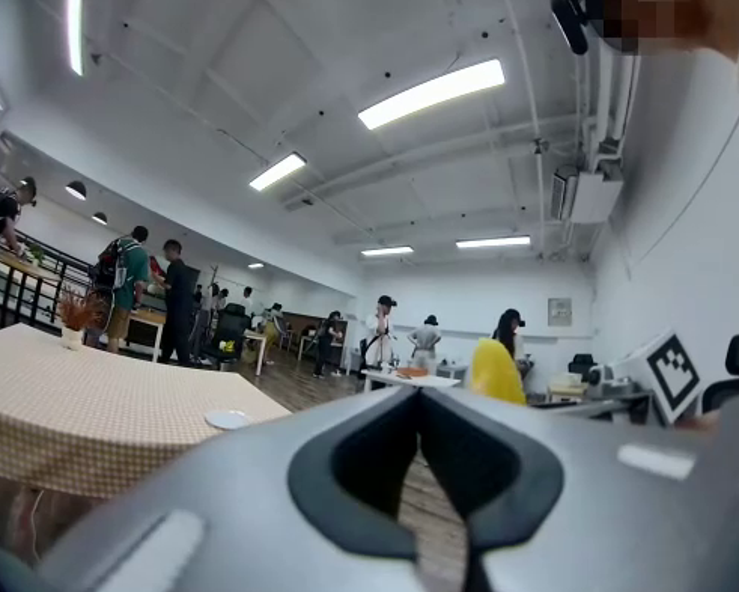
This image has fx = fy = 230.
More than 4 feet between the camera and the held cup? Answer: I'd need a view that shows the held cup, and this one doesn't.
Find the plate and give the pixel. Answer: (228,421)
